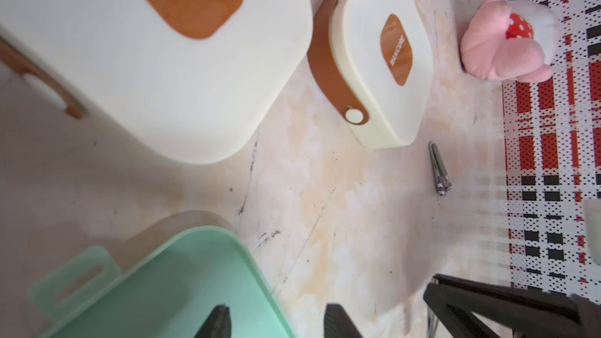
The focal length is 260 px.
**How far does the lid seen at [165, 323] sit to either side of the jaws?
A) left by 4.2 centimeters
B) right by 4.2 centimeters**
A)

